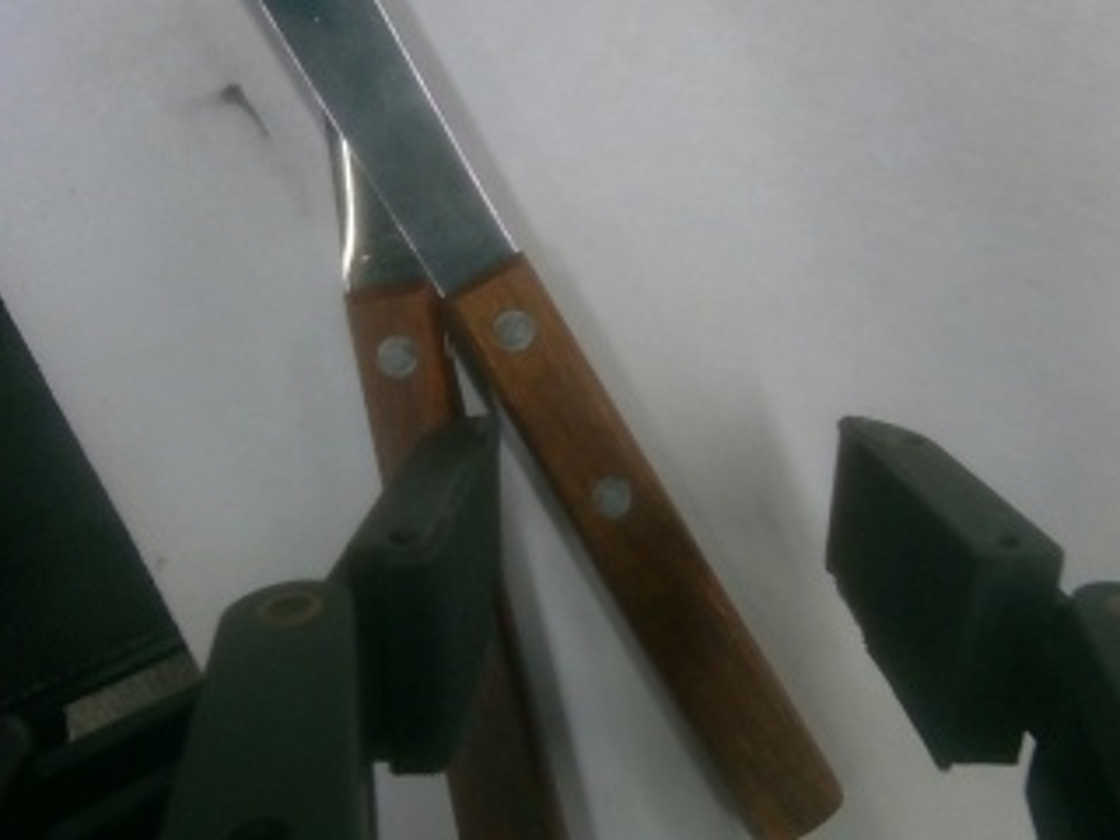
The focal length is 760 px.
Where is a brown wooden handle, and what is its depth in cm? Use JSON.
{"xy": [726, 687], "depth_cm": 11.6}
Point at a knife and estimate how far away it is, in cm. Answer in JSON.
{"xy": [519, 341], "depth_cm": 11.0}
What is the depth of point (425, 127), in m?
0.11
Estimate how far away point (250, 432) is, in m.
0.12
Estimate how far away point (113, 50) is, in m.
0.11
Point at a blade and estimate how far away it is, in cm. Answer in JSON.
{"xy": [337, 68], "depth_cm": 11.0}
